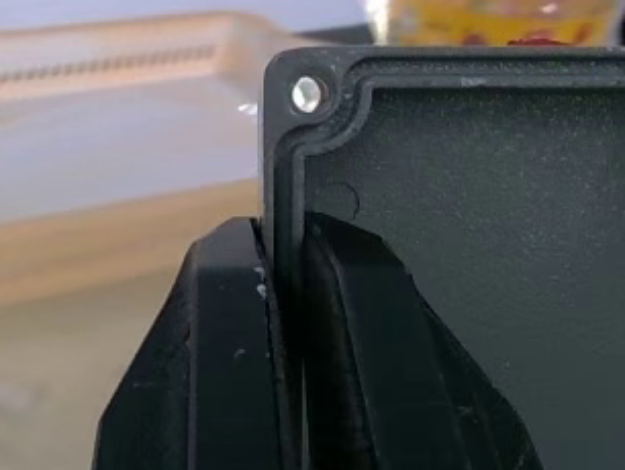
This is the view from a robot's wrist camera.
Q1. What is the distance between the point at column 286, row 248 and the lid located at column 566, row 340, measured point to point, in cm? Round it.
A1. 5

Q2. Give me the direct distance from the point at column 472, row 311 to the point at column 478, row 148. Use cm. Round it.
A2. 2

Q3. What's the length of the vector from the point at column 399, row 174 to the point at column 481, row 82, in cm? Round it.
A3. 2

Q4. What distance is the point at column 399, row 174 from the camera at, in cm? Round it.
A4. 11

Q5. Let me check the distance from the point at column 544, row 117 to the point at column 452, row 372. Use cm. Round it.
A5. 5

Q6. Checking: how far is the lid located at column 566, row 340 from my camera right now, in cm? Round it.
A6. 11

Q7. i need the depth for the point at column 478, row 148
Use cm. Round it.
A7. 11

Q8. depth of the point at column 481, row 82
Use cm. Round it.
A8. 9

